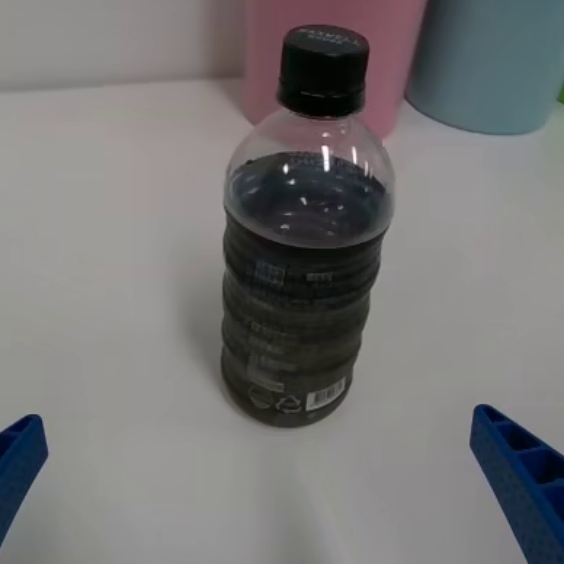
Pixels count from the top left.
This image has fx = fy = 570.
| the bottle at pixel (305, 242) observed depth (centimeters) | 21.1 |
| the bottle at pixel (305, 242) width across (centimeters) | 6.4 |
